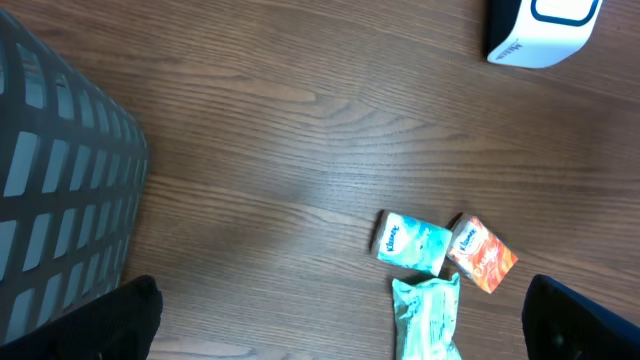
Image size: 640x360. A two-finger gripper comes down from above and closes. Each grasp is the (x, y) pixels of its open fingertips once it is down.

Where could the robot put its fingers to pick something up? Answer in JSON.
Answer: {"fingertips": [[397, 272], [415, 209]]}

